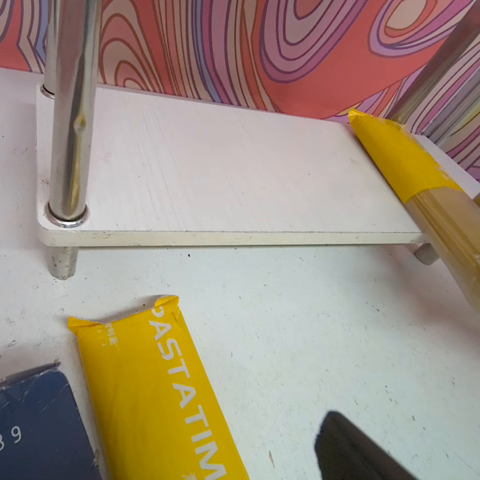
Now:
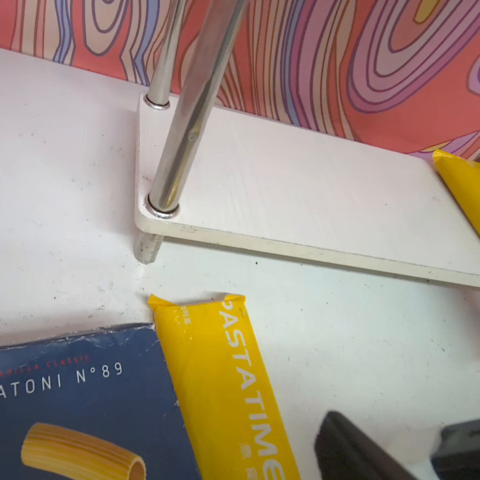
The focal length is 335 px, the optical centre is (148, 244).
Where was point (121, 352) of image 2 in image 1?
[19, 412]
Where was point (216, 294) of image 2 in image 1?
[148, 299]
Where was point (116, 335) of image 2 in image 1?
[10, 391]
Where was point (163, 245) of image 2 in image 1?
[81, 254]
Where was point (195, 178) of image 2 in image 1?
[105, 175]
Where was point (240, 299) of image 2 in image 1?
[173, 301]
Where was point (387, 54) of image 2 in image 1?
[294, 22]
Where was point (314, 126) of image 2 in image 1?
[234, 101]
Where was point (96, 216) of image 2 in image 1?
[0, 232]
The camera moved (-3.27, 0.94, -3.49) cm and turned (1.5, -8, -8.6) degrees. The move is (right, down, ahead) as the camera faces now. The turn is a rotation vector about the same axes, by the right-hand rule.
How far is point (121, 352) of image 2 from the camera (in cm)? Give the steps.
In image 1: (19, 412)
Lens distortion: small, but non-square pixels can throw off triangulation
Depth by eye ≈ 19.7 cm
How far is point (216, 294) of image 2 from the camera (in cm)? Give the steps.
In image 1: (148, 299)
Lens distortion: small
Without the rotation = (148, 299) rotated by (-1.5, 8, 8.6) degrees = (186, 311)
Disparity in x = 186 − 216 = -30 px
Pixels from centre = 186 − 148 = 38 px
Depth = (focal length × move right − pixels from centre × move ahead) / disparity = (335 × (-3.27) − 38 × (-3.49)) / (-30) = (-1095.45 − (-132.62)) / (-30) = -962.83 / (-30) = 32.1 cm
